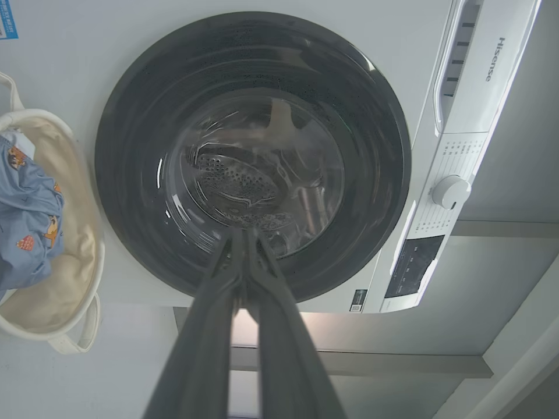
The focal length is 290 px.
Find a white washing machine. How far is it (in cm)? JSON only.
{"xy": [77, 53], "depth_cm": 39.1}
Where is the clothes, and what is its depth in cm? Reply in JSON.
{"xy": [16, 215], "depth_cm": 33.6}
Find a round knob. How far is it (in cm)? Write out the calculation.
Location: (451, 192)
Endpoints: (441, 206), (461, 177)
Size in the image = √((461 - 441)² + (206 - 177)²) = 35 px
Physical size ≈ 5.4 cm
Distance from the camera = focal length × physical size / size in the image = 290 × 5.4 / 35 = 44.7 cm
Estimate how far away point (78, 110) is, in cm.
43.2
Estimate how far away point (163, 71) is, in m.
0.37
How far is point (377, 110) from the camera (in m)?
0.38
